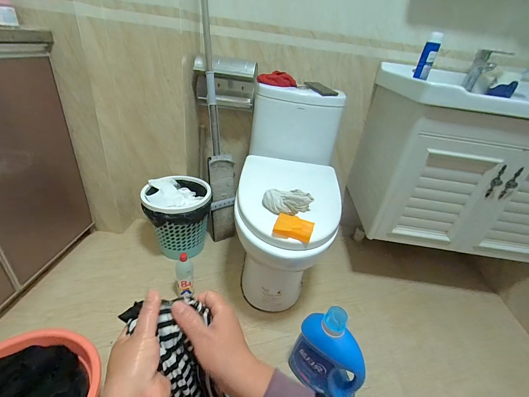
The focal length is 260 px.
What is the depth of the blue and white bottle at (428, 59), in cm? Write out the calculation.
Endpoints: (438, 32), (418, 79)
Actual size ≈ 17.0 cm
Size in the image = sqrt((438 - 418)^2 + (79 - 32)^2) = 51 px
Depth = focal length * actual size / size in the image = 260 * 17.0 / 51 = 86.7 cm
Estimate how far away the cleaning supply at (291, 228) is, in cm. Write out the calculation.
Endpoints: (274, 223), (312, 233)
Actual size ≈ 10.5 cm
Size in the image = sqrt((312 - 274)^2 + (233 - 223)^2) = 39 px
Depth = focal length * actual size / size in the image = 260 * 10.5 / 39 = 70.0 cm
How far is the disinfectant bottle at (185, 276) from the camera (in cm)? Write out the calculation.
Endpoints: (183, 252), (184, 295)
Actual size ≈ 15.5 cm
Size in the image = sqrt((184 - 183)^2 + (295 - 252)^2) = 43 px
Depth = focal length * actual size / size in the image = 260 * 15.5 / 43 = 93.7 cm
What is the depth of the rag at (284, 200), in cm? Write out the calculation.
Endpoints: (262, 198), (314, 200)
Actual size ≈ 15.6 cm
Size in the image = sqrt((314 - 262)^2 + (200 - 198)^2) = 52 px
Depth = focal length * actual size / size in the image = 260 * 15.6 / 52 = 78.0 cm
